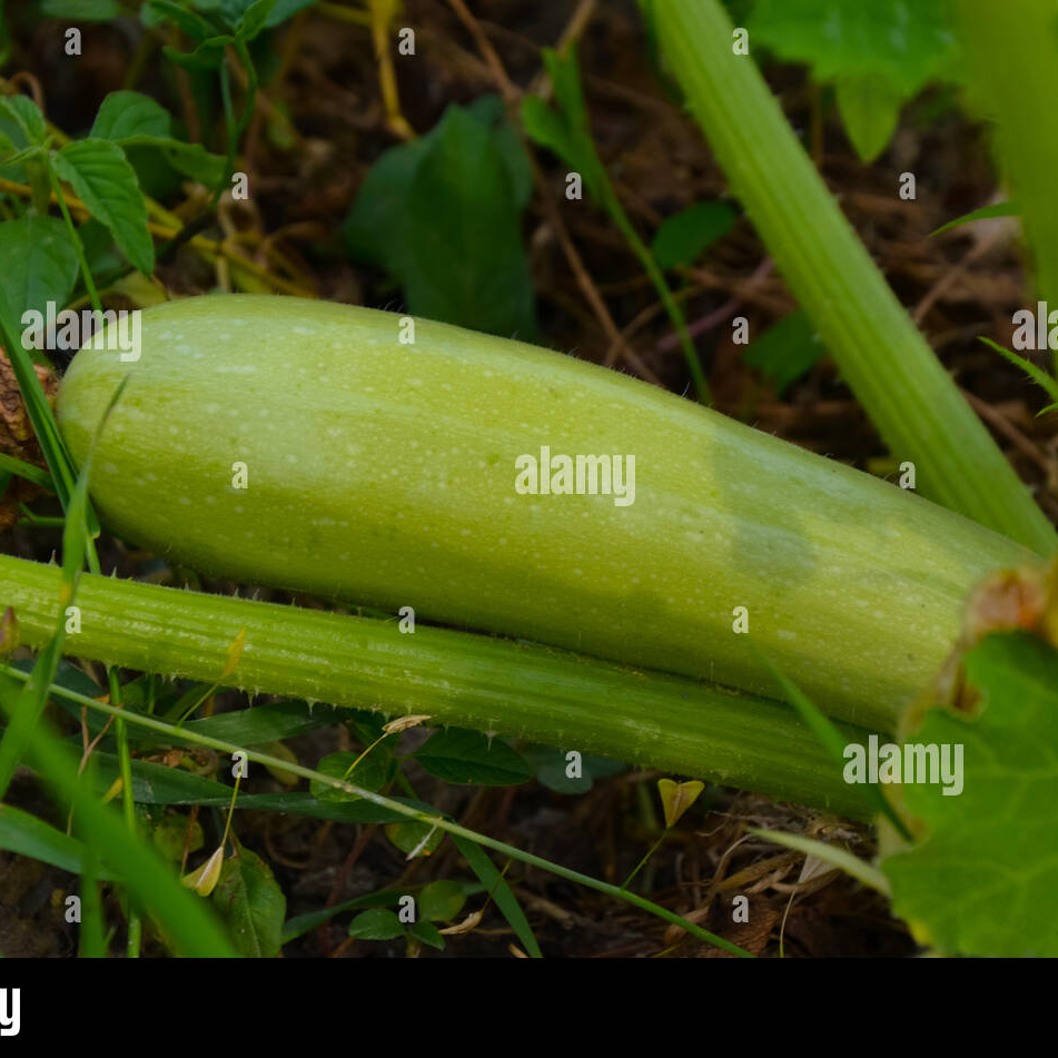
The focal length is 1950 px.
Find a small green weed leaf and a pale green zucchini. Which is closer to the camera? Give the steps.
Small green weed leaf: pixel (451, 221), depth: about 51.2 cm
Pale green zucchini: pixel (490, 550), depth: about 41.1 cm
Depths: 41.1 < 51.2
Answer: pale green zucchini
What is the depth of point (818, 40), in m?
0.32
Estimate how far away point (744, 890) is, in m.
0.44
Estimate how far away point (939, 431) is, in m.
0.42
